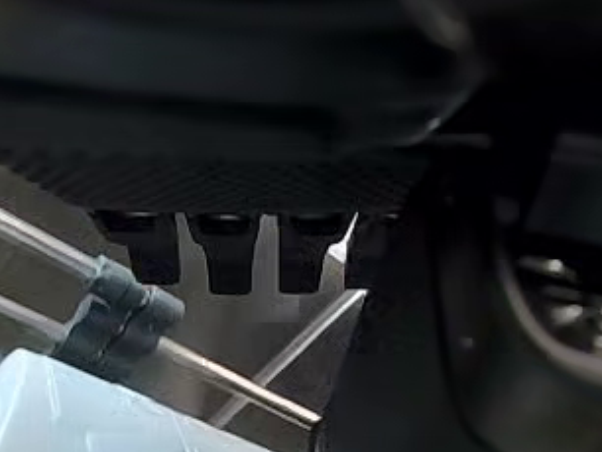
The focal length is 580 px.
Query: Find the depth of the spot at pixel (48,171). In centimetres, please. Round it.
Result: 8 centimeters
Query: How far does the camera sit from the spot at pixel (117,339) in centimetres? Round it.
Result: 21 centimeters
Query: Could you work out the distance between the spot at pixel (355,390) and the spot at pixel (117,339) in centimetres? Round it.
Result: 16 centimeters
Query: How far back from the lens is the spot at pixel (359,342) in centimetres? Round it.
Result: 7 centimeters
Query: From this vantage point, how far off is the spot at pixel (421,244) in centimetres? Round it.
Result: 6 centimeters
